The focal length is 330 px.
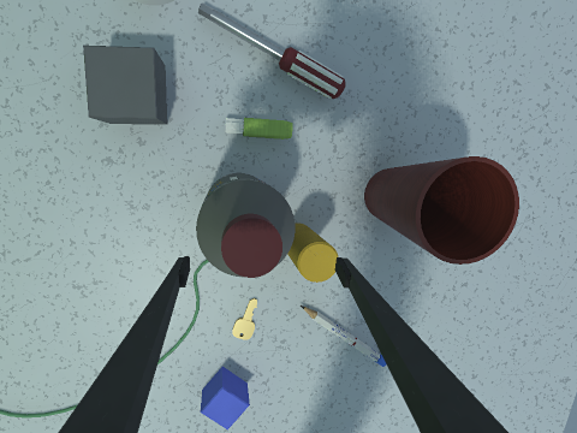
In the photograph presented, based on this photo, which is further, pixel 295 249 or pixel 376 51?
pixel 376 51

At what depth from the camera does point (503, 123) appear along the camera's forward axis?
12.93 inches

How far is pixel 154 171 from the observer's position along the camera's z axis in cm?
27.3

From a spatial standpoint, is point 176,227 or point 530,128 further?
point 530,128

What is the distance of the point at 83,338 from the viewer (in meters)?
0.286

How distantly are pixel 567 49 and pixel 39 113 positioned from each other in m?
0.463

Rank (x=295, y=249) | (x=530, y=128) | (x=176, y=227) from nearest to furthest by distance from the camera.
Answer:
(x=295, y=249) < (x=176, y=227) < (x=530, y=128)

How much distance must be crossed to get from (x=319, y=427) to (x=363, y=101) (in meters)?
0.326

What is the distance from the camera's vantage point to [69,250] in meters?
0.270

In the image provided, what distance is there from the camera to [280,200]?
197mm

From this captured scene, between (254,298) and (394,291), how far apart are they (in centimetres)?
13.9

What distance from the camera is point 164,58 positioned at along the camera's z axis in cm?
26.0

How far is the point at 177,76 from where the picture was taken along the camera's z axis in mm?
264

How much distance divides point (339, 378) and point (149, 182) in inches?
10.54

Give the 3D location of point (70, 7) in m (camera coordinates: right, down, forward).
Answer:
(-0.170, -0.162, 0.240)

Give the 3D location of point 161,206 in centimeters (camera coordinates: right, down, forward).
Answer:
(-11.2, -0.9, 28.0)

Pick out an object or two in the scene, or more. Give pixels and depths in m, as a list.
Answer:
- pencil (345, 336): 0.327 m
- screwdriver (286, 59): 0.263 m
- cylinder (313, 254): 0.238 m
- key (245, 322): 0.310 m
- bottle (249, 232): 0.158 m
- plug (260, 128): 0.272 m

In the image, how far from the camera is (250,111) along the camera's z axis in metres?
0.281
